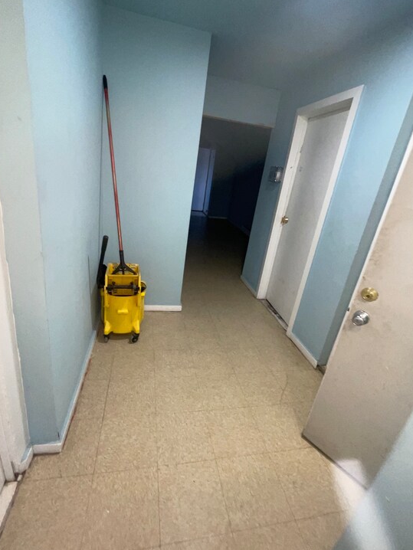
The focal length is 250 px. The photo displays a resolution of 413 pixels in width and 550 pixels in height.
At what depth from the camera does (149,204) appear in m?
2.16

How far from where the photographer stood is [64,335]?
1.25 m

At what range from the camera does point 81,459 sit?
4.08 feet

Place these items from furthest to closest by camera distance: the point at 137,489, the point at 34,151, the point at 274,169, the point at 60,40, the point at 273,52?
the point at 274,169, the point at 273,52, the point at 137,489, the point at 60,40, the point at 34,151

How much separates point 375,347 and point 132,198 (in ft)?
6.49

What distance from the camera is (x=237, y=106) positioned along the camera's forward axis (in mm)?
2735

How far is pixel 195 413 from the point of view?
157 centimetres

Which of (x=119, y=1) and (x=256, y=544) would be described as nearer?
(x=256, y=544)

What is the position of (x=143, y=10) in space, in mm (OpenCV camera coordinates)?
(-431, -1810, 1641)

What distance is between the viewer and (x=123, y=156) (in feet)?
6.51

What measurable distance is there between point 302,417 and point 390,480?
3.35 ft

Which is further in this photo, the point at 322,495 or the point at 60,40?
the point at 322,495

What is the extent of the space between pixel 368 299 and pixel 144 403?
4.62 feet

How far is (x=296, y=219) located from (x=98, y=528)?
2606mm

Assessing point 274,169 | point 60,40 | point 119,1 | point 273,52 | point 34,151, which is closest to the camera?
point 34,151

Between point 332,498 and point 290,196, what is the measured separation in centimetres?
244

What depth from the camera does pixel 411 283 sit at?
96 cm

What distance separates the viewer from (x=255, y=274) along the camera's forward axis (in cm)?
326

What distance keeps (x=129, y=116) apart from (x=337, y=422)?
8.10 feet

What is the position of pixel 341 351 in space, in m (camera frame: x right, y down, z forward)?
(0.66, 0.38, 1.23)

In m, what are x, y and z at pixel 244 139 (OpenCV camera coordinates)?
(0.71, -2.58, 4.65)

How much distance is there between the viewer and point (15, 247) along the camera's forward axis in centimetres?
86

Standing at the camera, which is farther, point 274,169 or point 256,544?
point 274,169
